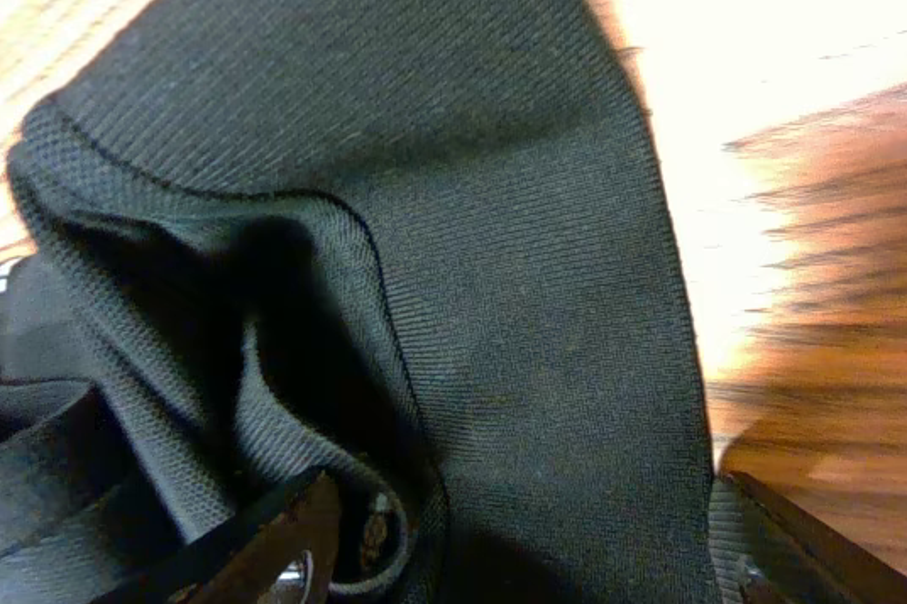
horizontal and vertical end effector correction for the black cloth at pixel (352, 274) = left 3.2 centimeters / up 3.2 centimeters
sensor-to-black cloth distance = 10.4 centimeters
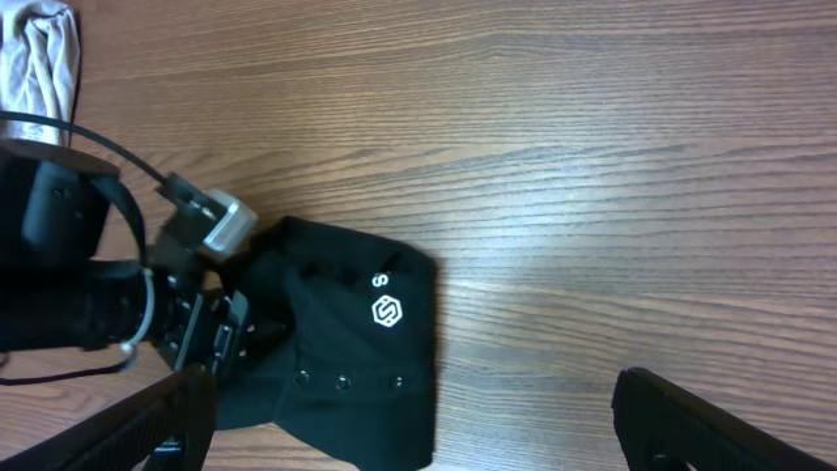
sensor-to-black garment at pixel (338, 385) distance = 37.5 centimeters
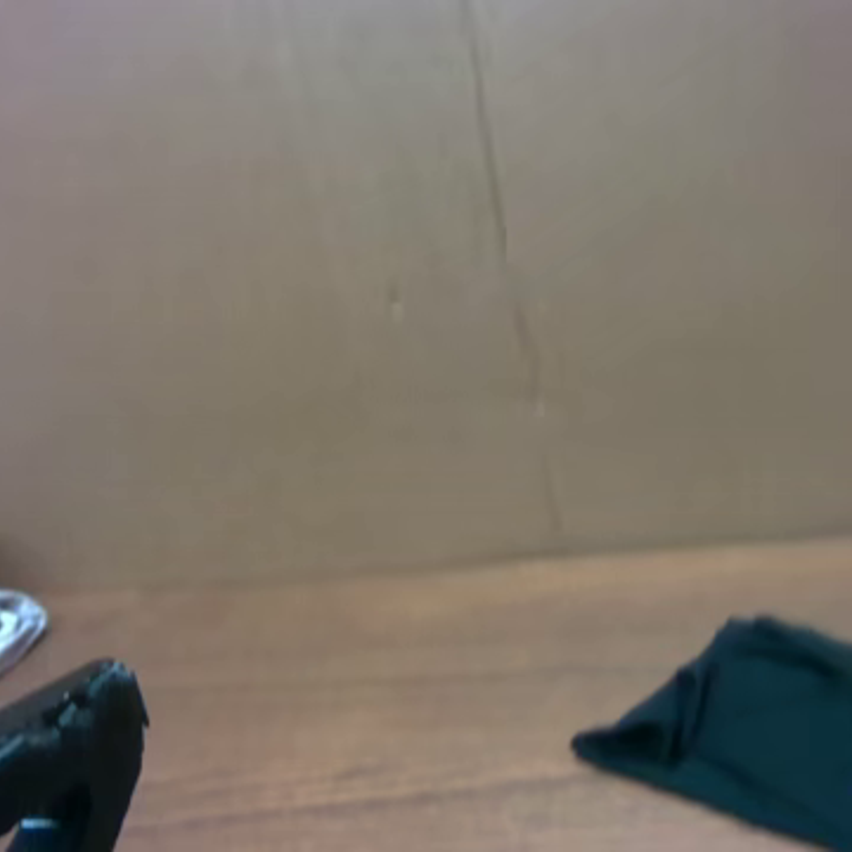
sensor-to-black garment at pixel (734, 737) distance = 42.7 centimeters
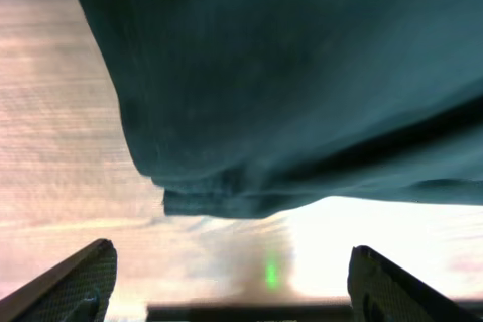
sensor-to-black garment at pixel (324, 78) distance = 13.9 centimeters
